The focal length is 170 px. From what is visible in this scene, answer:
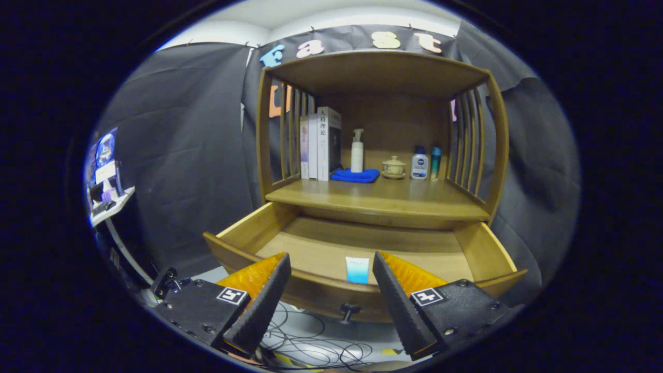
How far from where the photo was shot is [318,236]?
1.340 ft

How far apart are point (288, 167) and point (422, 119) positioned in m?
0.531

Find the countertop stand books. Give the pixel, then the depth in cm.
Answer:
(321, 145), 49.7 cm

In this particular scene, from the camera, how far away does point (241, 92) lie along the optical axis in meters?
0.928

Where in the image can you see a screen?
(105, 176)

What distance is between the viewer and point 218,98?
798 millimetres

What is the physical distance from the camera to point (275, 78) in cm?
34.8

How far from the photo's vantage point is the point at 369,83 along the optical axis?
1.427ft

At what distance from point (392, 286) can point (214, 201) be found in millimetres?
1260

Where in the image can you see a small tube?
(357, 269)

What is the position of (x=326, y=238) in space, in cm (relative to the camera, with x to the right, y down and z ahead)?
(-2.4, 14.1, 40.1)

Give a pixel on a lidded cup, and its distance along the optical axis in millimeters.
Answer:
[393, 168], 535 millimeters

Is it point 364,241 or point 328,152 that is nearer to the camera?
point 364,241

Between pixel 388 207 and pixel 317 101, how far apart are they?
22.69 inches

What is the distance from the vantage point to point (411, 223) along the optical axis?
427 millimetres

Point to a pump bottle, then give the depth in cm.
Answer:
[357, 152], 59.0 cm

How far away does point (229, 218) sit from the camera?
1077mm

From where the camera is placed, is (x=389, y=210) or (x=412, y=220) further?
(x=412, y=220)

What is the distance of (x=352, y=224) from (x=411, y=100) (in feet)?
1.842

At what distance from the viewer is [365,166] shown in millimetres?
640

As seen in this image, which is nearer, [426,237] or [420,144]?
[426,237]

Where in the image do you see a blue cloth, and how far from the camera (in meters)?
(355, 176), 0.516 meters

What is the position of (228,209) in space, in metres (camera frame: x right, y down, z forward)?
(-0.816, 0.171, 1.060)
